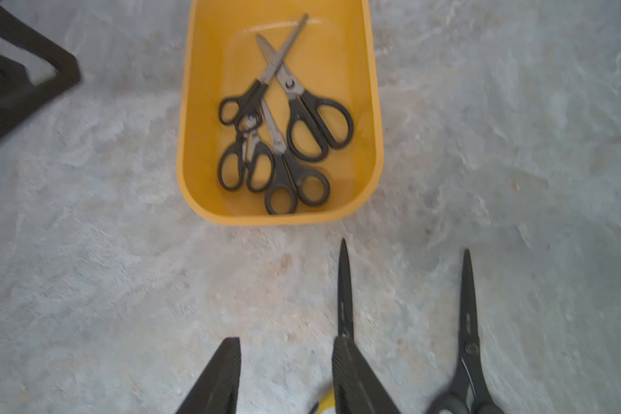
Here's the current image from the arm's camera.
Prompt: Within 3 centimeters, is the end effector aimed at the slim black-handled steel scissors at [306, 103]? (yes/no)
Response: No

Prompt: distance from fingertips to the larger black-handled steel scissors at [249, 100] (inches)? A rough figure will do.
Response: 10 inches

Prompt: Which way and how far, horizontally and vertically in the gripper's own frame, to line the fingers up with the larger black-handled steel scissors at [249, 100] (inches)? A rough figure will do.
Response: 2 inches to the left, 2 inches up

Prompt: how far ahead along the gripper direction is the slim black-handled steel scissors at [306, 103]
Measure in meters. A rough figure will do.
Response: 0.23 meters

